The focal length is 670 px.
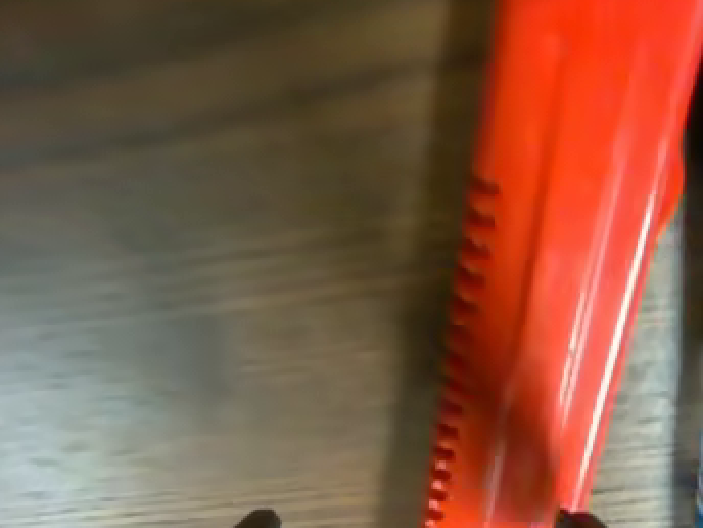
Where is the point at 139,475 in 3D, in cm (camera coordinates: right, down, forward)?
(-3.8, 3.9, 12.4)

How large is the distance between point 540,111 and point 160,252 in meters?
0.06

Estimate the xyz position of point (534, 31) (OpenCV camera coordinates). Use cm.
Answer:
(2.1, -2.7, 7.6)

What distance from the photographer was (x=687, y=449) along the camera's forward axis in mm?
103

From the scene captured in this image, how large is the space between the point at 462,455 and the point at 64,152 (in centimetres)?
7.3

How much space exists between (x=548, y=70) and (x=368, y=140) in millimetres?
26

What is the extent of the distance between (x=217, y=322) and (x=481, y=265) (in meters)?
0.04

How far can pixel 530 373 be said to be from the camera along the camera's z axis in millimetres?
90

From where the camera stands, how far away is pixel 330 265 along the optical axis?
0.328ft

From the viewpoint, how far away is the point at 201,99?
0.09 meters

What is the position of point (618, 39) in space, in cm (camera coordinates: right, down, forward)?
(3.1, -2.6, 7.4)

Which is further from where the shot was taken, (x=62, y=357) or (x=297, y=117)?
(x=62, y=357)

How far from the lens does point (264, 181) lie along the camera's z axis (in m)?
0.10

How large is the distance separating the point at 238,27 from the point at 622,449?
0.09m

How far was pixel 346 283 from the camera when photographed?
10.1 cm

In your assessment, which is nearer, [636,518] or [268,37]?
[268,37]

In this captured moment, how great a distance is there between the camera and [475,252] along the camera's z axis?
8.8 centimetres

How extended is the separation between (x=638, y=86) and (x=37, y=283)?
0.09 m

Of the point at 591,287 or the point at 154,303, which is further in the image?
the point at 154,303

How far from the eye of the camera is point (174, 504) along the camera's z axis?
126 mm

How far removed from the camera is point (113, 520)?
0.13 metres
